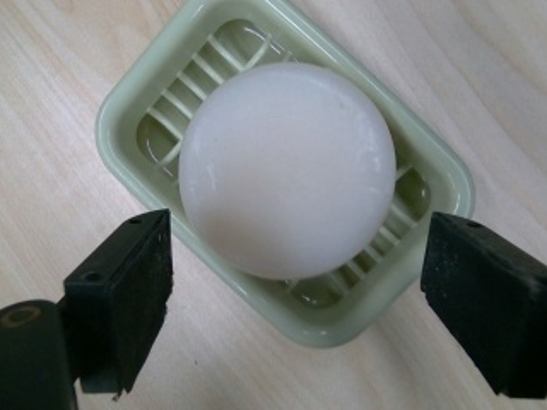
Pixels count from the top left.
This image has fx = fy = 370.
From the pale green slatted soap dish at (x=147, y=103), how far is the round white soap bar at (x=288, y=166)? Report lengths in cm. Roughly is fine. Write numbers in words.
Six centimetres.
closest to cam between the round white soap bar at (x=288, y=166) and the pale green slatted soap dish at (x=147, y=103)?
The round white soap bar.
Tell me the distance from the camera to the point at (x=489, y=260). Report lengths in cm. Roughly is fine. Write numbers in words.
Seven centimetres.
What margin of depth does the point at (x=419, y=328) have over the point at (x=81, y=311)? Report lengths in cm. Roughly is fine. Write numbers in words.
Ten centimetres.
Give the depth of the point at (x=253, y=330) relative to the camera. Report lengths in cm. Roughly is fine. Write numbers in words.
Sixteen centimetres.
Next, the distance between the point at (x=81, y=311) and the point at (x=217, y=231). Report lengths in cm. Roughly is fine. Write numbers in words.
Five centimetres.
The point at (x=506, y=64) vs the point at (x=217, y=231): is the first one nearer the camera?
No.
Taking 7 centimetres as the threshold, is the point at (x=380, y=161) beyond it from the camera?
Yes.
